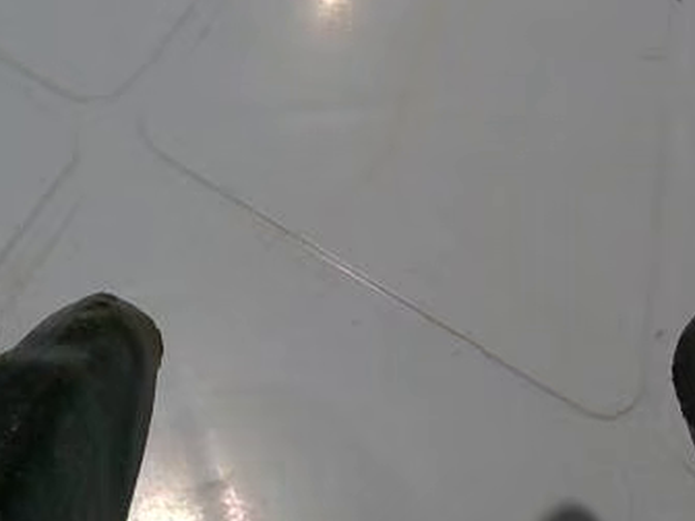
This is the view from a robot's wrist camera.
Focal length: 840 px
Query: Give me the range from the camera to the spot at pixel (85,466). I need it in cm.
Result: The range from the camera to the spot at pixel (85,466) is 7.9 cm.
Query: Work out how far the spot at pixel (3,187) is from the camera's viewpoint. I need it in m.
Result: The spot at pixel (3,187) has a depth from the camera of 0.137 m.
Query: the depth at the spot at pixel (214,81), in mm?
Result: The spot at pixel (214,81) lies at roughly 166 mm from the camera.
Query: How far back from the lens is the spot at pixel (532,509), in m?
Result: The range from the camera to the spot at pixel (532,509) is 0.132 m.
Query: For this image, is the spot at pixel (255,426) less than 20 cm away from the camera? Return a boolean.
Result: true
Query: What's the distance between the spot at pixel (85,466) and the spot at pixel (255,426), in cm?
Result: The distance separating the spot at pixel (85,466) and the spot at pixel (255,426) is roughly 4.8 cm.
